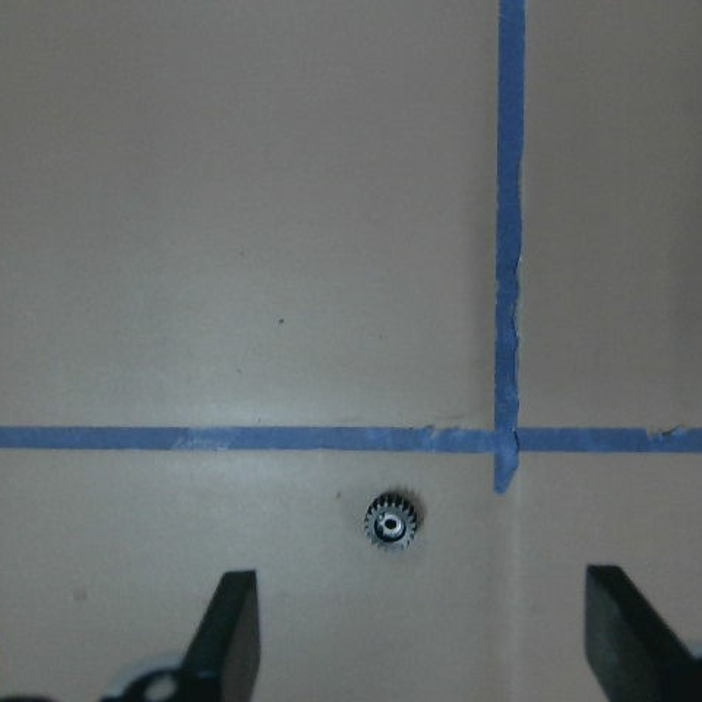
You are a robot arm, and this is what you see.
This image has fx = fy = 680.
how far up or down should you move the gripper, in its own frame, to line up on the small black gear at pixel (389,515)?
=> Down 24 millimeters.
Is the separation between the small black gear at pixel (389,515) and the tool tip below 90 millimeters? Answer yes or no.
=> No.
